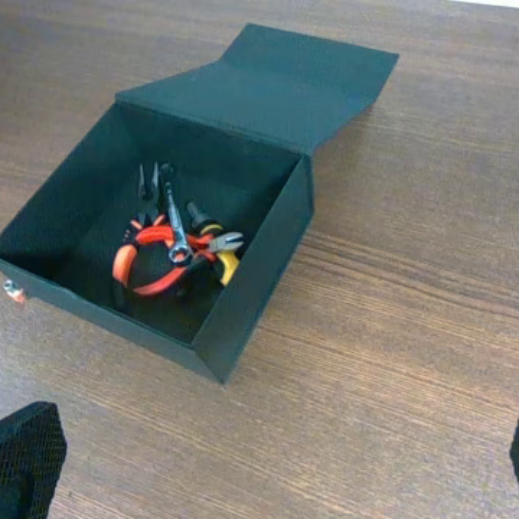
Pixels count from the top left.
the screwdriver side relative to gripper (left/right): left
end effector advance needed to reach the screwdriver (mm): 323
